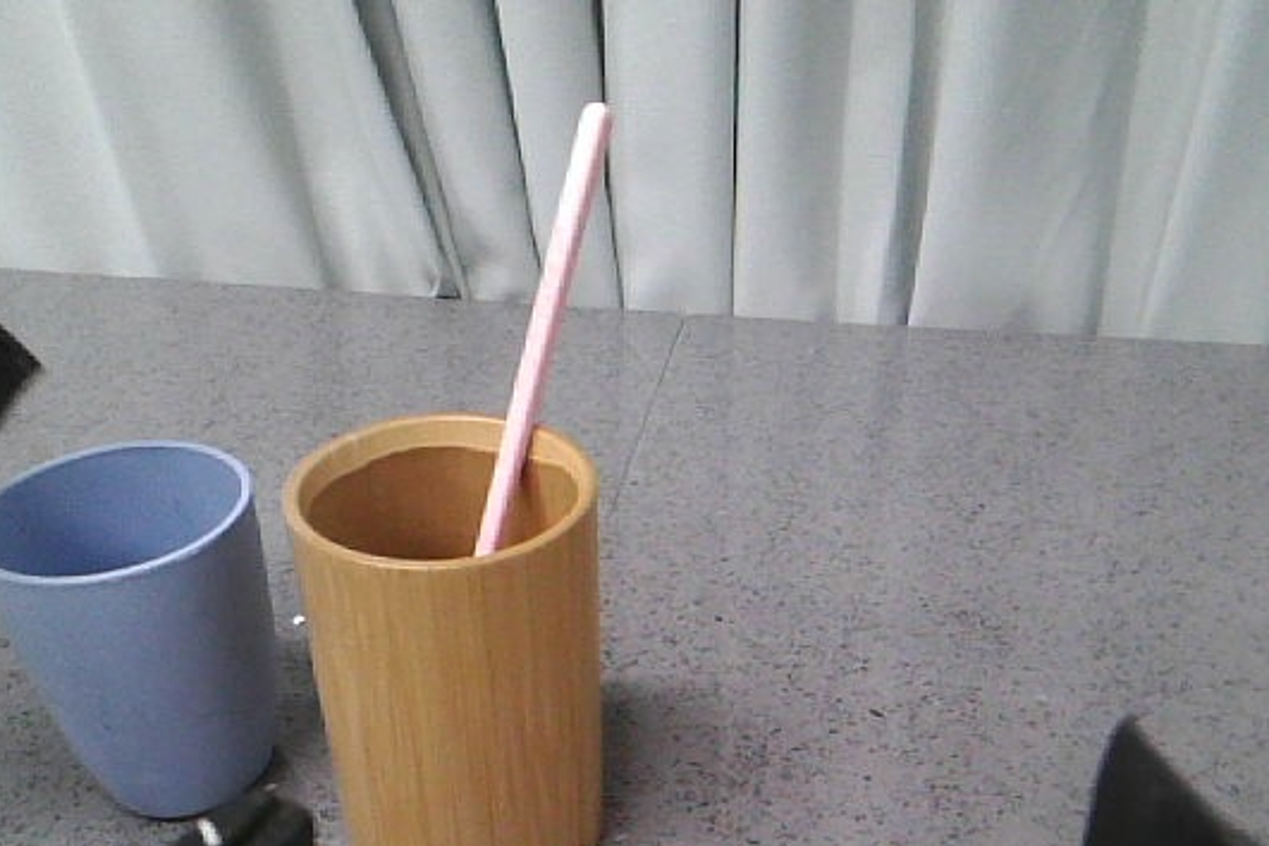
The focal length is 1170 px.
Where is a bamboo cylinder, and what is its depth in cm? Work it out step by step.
Location: (450, 682)
Edge pixels: (317, 672), (599, 667)
Size in pixels = sqrt((599 - 317)^2 + (672 - 667)^2) = 282 px
Physical size: about 7.7 cm
Distance from the camera = focal length * physical size / size in pixels = 1170 * 7.7 / 282 = 31.9 cm
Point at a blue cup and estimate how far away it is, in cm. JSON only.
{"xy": [135, 622], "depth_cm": 33.1}
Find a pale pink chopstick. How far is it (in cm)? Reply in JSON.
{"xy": [538, 335], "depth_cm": 32.5}
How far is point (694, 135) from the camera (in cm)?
68.1
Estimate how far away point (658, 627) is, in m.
0.474
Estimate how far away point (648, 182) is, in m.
0.704
